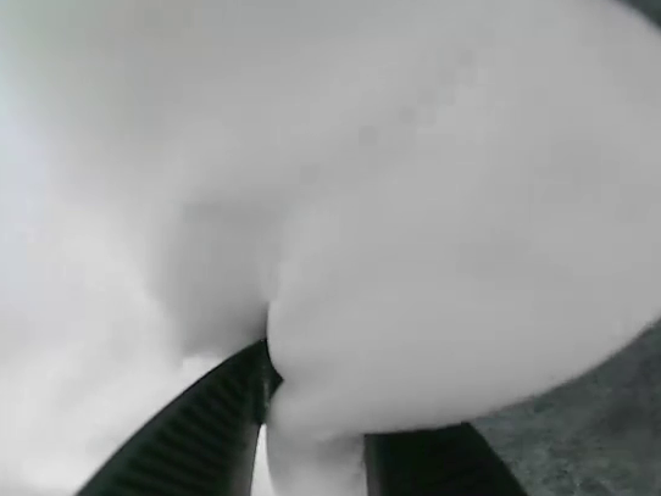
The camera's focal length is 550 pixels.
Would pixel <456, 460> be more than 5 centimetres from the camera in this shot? yes
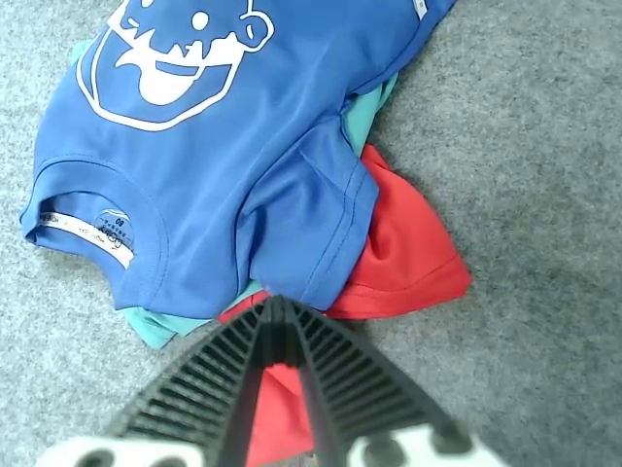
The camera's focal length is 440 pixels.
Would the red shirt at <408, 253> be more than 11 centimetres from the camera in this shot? yes
